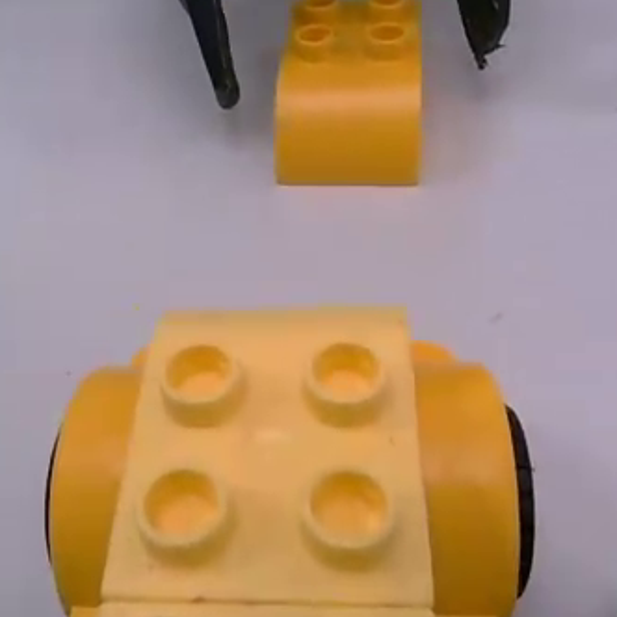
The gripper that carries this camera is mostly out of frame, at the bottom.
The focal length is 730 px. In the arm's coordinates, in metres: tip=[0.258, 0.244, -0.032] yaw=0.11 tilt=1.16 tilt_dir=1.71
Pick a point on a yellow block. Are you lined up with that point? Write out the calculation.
Yellow block: pixel (352, 71)
Where the gripper would land if lowered straight down: (265, 615)
Offset right in the picture: about 0.022 m
Offset up in the picture: about 0.114 m
Picture right, in the arm's axes = (cos(yaw), sin(yaw)) = (cos(0.11), sin(0.11)) = (0.994, 0.110)
Picture up, in the arm's axes = (-sin(yaw), cos(yaw)) = (-0.110, 0.994)
Move = offset right * picture right + offset up * picture up = 0.022 * (0.994, 0.110) + 0.114 * (-0.110, 0.994) = (0.009, 0.116) m
Goal = tip + move = (0.258, 0.244) + (0.009, 0.116) = (0.267, 0.360) m
Length of the move = sqrt(0.009^2 + 0.116^2) = 0.116 m
Lined up (within 0.02 m)? 0.116 >= 0.02, so no
